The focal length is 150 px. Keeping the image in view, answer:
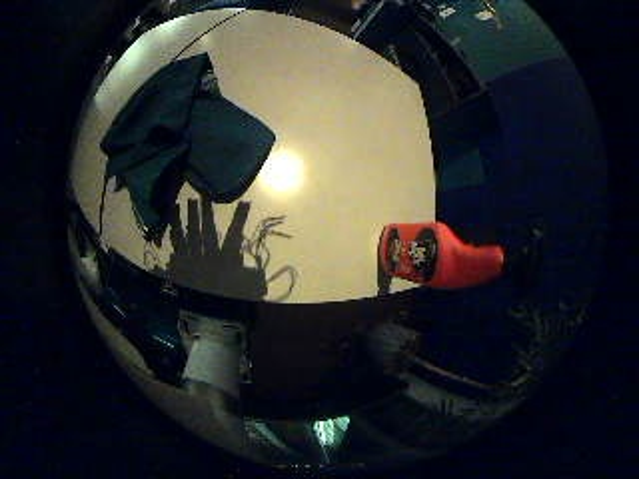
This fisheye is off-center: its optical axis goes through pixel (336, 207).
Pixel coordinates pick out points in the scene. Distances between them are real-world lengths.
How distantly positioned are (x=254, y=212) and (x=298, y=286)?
13.8cm

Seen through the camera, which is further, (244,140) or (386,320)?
(386,320)

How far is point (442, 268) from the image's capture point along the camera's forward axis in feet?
0.57

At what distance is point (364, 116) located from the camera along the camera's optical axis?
34.4cm

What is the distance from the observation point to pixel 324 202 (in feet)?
0.87

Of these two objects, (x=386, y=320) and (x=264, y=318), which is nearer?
(x=264, y=318)

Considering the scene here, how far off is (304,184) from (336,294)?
0.21 metres

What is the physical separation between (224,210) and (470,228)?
160.3 centimetres

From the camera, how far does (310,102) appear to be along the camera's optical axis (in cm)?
28.3

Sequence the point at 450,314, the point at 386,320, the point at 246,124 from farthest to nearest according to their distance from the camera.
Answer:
the point at 386,320, the point at 450,314, the point at 246,124

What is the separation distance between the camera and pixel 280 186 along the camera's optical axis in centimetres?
23.6

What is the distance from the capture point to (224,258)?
181mm

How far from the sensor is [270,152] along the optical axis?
231 millimetres

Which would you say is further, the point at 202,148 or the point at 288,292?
the point at 288,292

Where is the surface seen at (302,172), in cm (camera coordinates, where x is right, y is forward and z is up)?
(-5.9, 25.5, 5.2)

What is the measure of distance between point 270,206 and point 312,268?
122 millimetres

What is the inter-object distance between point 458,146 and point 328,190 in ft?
5.06

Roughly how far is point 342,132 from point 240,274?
0.32 meters

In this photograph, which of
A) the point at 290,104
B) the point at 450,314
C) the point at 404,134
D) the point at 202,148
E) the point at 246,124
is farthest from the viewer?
the point at 450,314

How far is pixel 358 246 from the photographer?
0.28 m

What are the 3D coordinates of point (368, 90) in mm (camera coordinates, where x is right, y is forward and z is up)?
(93, 373, 326)

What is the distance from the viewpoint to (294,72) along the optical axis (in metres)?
0.28

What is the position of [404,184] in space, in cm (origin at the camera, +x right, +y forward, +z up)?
(17.4, 36.8, 4.6)
